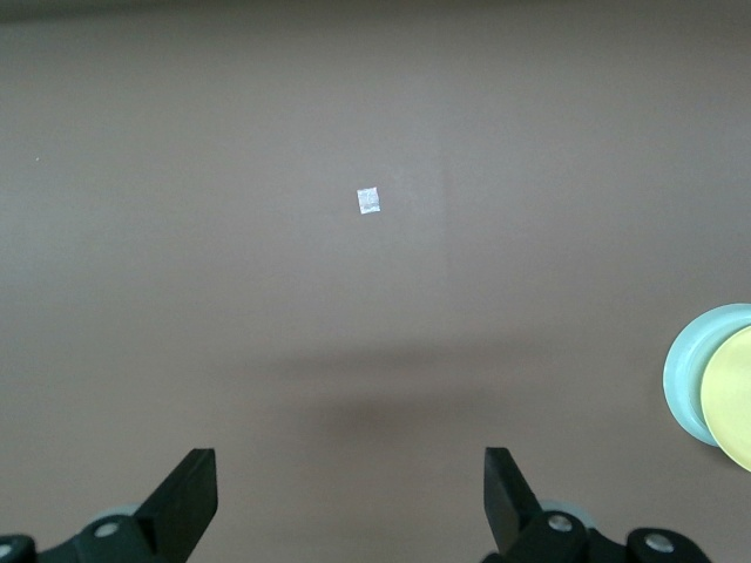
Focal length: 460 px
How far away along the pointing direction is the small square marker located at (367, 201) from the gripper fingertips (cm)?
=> 40.4 cm
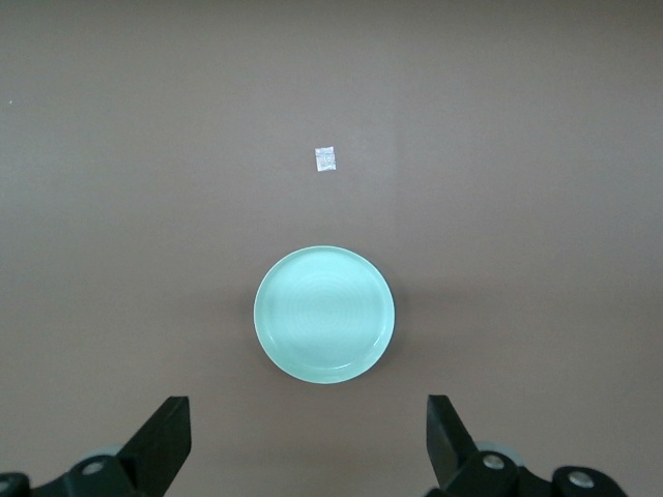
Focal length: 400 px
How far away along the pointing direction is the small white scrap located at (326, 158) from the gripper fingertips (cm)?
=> 36.9 cm
